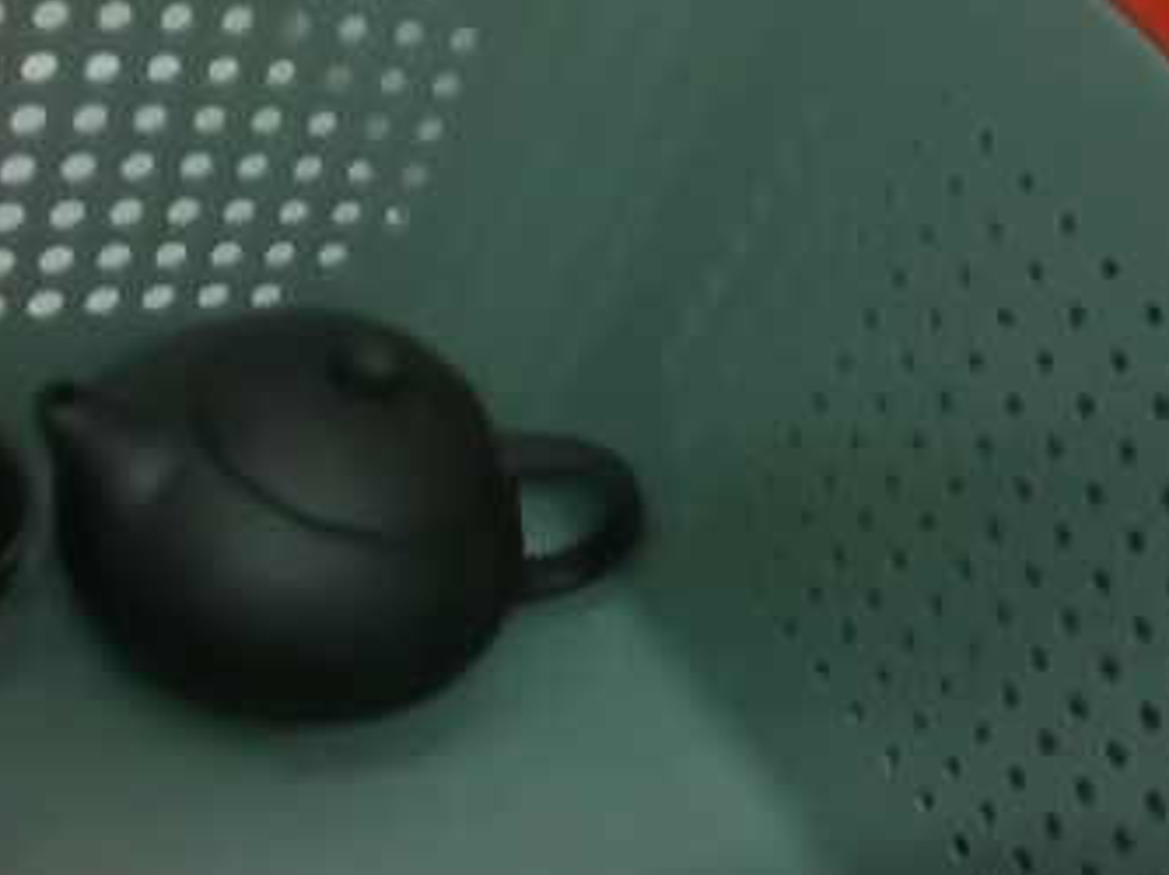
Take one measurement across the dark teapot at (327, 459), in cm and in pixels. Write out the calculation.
Real size ≈ 7.3 cm
Opposite edges: (271, 313), (419, 698)
Size in pixels = √((419 - 271)² + (698 - 313)²) = 412 px
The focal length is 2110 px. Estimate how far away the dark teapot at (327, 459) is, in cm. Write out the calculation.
Distance from the camera = focal length × real size / size in pixels = 2110 × 7.3 / 412 = 37.4 cm
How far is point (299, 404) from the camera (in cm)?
35.2
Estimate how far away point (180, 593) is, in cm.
33.6
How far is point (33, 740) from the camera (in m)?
0.343
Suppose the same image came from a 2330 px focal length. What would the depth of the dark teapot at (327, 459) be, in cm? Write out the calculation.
Distance from the camera = focal length × real size / size in pixels = 2330 × 7.3 / 412 = 41.3 cm
